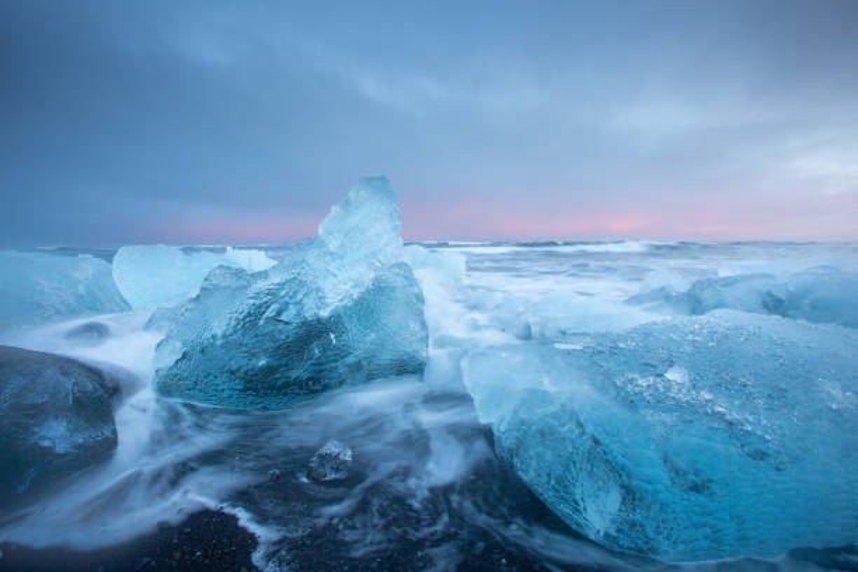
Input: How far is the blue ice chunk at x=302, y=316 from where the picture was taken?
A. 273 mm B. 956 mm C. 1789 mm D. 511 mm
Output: C. 1789 mm
